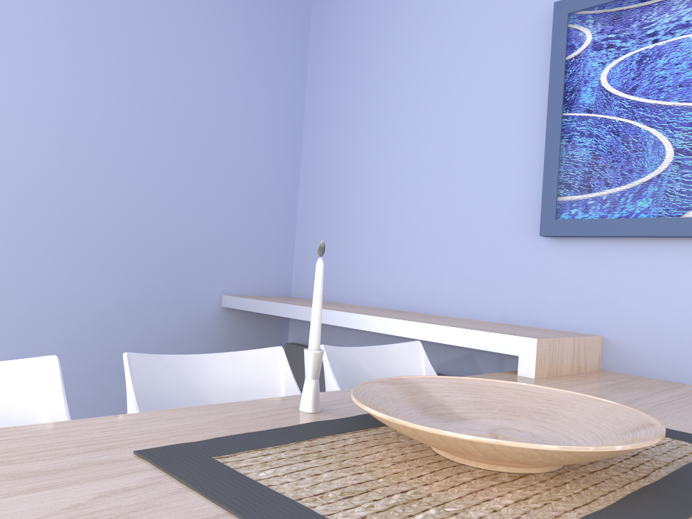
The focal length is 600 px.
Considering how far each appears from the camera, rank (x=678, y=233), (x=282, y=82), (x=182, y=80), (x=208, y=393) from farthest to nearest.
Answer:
(x=282, y=82) → (x=182, y=80) → (x=678, y=233) → (x=208, y=393)

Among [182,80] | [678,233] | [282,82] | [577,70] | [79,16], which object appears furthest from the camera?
[282,82]

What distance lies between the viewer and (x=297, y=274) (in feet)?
11.4

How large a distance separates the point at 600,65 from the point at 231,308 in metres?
2.09

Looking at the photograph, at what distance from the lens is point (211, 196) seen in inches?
123

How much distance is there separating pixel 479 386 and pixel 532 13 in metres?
1.83

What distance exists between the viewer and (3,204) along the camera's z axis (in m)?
2.46

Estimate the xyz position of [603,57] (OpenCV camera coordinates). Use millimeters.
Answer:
(922, -723, 2148)

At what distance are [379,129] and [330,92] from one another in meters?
0.48

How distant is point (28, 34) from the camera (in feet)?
8.21

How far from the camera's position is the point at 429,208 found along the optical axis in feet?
9.11

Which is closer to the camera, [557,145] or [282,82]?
[557,145]

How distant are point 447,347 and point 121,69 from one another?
77.0 inches

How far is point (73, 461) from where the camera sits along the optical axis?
2.68ft

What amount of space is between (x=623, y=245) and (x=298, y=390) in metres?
1.30

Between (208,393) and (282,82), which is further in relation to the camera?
(282,82)

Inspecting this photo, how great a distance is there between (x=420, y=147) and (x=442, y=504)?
89.2 inches

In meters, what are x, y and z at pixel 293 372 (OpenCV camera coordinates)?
(-0.29, 0.62, 3.30)

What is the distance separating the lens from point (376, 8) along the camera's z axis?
3124 mm

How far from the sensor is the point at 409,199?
113 inches

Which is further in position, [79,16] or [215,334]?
[215,334]

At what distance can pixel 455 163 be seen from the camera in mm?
2686

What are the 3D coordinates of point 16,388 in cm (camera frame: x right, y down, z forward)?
(-65, 26, 119)
